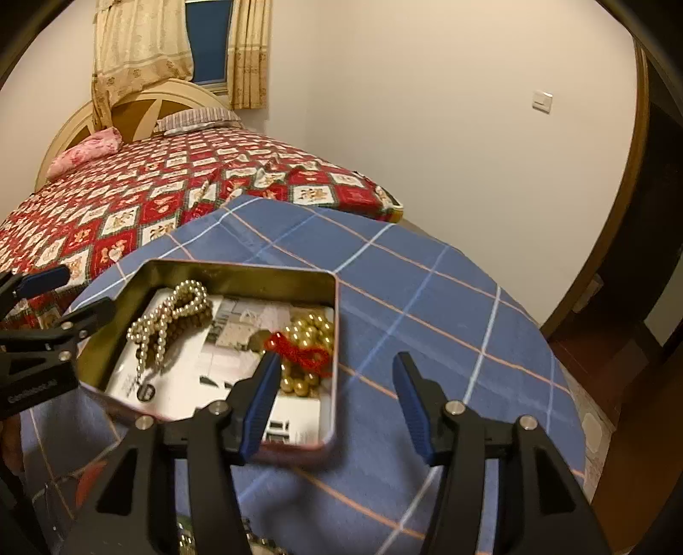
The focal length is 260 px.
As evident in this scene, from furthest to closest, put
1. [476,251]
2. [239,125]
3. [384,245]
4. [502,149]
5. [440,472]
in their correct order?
[239,125] > [476,251] > [502,149] > [384,245] > [440,472]

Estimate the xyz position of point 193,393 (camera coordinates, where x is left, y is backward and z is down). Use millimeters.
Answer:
(110, -173, 80)

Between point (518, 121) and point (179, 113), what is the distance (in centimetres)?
206.6

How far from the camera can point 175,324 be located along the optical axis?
20.2 cm

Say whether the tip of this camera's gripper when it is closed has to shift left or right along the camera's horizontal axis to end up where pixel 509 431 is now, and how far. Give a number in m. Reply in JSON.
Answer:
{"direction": "right", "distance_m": 0.057}

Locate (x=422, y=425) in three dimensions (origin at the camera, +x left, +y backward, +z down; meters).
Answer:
(-0.029, -0.073, 0.043)

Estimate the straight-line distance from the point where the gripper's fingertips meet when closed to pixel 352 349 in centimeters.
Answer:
9.8

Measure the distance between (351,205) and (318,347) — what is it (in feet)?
1.258

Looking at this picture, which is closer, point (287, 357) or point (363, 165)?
point (287, 357)

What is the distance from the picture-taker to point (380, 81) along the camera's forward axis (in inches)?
50.09

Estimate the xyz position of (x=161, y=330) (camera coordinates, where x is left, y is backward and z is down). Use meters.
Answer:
(0.143, -0.182, 0.032)

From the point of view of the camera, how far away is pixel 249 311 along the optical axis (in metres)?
0.245

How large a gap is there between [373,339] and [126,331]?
23.9 centimetres

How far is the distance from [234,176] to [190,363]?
0.442 m

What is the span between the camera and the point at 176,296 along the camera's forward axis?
20.4cm

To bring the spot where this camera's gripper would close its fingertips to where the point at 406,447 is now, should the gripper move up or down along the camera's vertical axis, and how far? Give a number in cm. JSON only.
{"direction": "down", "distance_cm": 7.6}

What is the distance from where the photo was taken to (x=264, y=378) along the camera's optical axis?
0.093m

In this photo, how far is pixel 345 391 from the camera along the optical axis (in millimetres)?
194

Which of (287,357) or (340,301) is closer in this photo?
(287,357)

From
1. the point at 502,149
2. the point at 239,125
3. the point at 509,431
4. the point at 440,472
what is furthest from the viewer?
the point at 239,125

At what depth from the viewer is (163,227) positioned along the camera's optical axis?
1.192 ft

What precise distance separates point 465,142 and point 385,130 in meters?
0.593

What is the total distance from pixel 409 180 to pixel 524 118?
0.823 meters

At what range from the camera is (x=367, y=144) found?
1.612 m

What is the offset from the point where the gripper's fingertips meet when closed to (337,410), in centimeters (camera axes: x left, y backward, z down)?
(-0.2, -5.2, 5.3)

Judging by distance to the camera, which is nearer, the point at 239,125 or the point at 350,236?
the point at 350,236

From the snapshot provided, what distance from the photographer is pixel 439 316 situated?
0.261 meters
